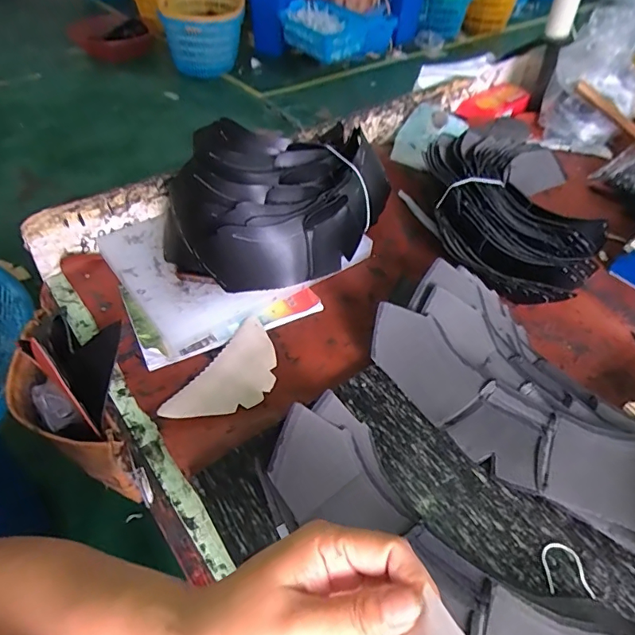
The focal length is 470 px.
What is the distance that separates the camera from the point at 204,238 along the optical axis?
0.523m

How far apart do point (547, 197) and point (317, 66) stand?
7.276ft

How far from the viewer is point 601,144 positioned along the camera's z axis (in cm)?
83.2

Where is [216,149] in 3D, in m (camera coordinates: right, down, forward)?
(-0.125, -0.207, 0.583)

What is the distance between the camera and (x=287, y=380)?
19.77 inches

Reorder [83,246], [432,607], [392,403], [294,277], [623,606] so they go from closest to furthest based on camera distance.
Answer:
[432,607] → [623,606] → [392,403] → [294,277] → [83,246]

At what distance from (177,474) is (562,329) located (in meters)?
0.463

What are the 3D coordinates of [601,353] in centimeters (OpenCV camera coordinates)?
(33.0, 4.2, 54.8)

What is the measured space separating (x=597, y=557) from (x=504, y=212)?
376 millimetres

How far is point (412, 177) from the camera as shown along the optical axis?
75.6cm

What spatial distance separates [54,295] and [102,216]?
0.366ft

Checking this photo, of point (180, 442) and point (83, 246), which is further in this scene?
point (83, 246)

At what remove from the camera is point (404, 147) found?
751 mm

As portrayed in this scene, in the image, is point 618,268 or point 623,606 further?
point 618,268

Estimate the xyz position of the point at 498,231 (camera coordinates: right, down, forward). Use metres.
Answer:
(0.215, -0.103, 0.561)

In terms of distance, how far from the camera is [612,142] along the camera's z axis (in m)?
0.838

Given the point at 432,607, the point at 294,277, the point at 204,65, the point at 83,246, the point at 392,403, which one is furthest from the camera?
the point at 204,65

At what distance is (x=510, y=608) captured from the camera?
0.323m

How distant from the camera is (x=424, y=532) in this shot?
35.3 cm

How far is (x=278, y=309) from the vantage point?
0.567 metres

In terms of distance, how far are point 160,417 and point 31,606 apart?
0.198 meters

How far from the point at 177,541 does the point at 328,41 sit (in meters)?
2.675
